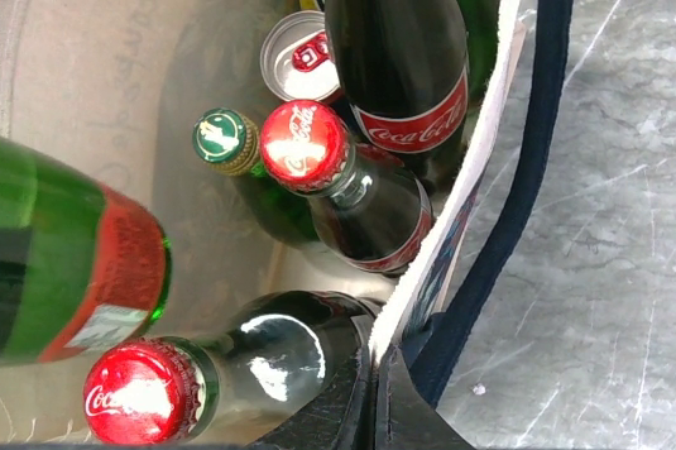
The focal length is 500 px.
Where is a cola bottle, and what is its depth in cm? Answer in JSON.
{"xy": [398, 48], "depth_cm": 18.4}
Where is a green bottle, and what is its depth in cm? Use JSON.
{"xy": [226, 137], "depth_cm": 21.5}
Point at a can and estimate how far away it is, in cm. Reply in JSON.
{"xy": [297, 65], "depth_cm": 26.7}
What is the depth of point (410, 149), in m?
0.26
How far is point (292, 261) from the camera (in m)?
0.40
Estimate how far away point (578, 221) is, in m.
0.37
